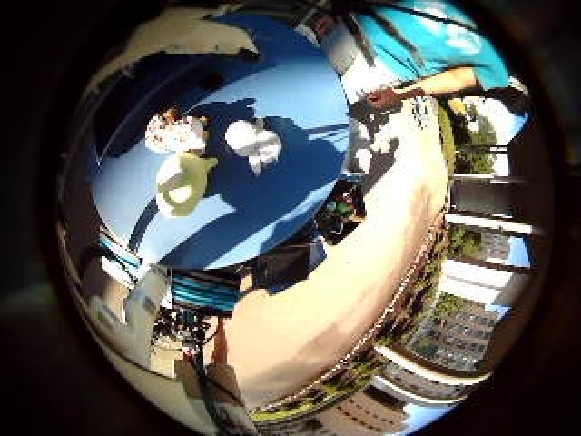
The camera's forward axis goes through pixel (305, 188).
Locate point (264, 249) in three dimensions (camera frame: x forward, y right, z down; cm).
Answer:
(39.4, -12.1, 14.6)

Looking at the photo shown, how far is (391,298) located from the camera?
2997 mm

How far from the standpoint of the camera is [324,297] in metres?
1.607

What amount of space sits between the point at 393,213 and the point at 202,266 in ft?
9.251

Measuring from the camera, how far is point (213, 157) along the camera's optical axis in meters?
0.302

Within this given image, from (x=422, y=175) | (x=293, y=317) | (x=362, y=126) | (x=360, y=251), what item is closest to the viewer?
(x=362, y=126)

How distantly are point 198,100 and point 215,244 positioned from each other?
0.396m

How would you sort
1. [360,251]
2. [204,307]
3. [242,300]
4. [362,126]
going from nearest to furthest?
[204,307] → [362,126] → [242,300] → [360,251]

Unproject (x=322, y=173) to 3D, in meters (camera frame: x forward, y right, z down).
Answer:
(0.476, 0.064, -0.098)

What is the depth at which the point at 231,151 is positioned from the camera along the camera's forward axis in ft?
1.060

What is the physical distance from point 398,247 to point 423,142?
3548mm

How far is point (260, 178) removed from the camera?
37.1cm

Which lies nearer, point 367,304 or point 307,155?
point 307,155

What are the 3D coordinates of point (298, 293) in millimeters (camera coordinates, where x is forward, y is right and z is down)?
(1402, -63, 1055)

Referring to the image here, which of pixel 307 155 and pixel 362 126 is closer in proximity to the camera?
pixel 307 155

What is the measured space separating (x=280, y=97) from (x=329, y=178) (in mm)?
329

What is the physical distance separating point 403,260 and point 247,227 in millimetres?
4134

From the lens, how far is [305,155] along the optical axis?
1.436ft

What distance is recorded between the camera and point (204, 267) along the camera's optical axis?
1.000 feet

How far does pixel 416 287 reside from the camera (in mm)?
3418

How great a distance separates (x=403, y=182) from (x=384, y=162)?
99.4 centimetres

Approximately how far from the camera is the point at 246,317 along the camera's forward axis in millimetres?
1102

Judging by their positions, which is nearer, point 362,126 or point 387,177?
point 362,126
